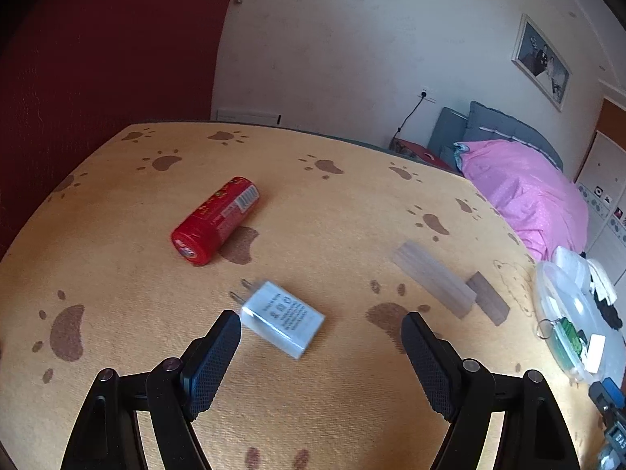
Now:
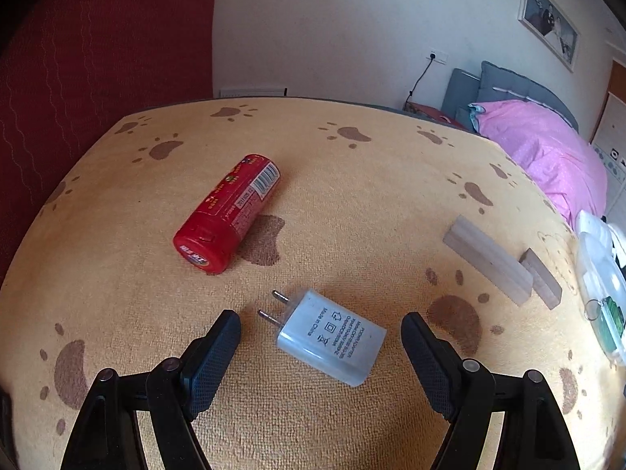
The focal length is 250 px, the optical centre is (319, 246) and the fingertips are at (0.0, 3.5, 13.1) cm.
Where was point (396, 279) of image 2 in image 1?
[342, 285]
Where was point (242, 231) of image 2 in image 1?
[224, 236]
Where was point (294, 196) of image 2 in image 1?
[268, 214]
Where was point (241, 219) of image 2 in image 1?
[224, 226]
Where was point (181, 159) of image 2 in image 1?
[179, 173]
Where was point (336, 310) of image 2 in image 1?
[287, 296]
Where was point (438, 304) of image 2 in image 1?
[378, 308]
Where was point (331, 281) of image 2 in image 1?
[288, 280]
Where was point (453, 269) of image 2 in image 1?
[397, 282]
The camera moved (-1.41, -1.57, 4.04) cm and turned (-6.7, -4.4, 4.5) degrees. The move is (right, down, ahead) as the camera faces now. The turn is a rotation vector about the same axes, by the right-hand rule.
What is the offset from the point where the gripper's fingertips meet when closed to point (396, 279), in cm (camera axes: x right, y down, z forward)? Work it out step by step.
Match in image 1: (342, 285)
Lens distortion: too large to triangulate
Depth by eye ≈ 15.3 cm
Right of the camera ≈ 4.9 cm
Down from the camera ≈ 2.1 cm
Offset = (right, down, depth) - fingertips = (4.9, 2.1, 15.3) - (0.0, 3.5, 13.1) = (4.9, -1.4, 2.2) cm
Between the fingers? no
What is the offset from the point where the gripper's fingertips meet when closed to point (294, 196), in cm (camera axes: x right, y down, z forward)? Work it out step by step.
Match in image 1: (268, 214)
Lens distortion: small
Corrected for the turn = (268, 214) rotated by (6.7, 4.4, -4.5) degrees = (283, 188)
Disparity in x = 283 - 294 = -11 px
Pixels from centre = 283 - 319 = -36 px
Depth = (focal length × move right - pixels from centre × move ahead) / disparity = (250 × (-1.41) - (-36) × 4.04) / (-11) = (-352.5 - (-145.44)) / (-11) = -207.06 / (-11) = 18.8 cm
Right of the camera = (x - centre x) × depth / focal length = (294 - 319) × 18.8 / 250 = -1.9 cm
Down from the camera = (y - centre y) × depth / focal length = (196 - 246) × 18.8 / 250 = -3.8 cm
Offset = (right, down, depth) - fingertips = (-1.9, -3.8, 18.8) - (0.0, 3.5, 13.1) = (-1.9, -7.3, 5.7) cm
Between the fingers? no
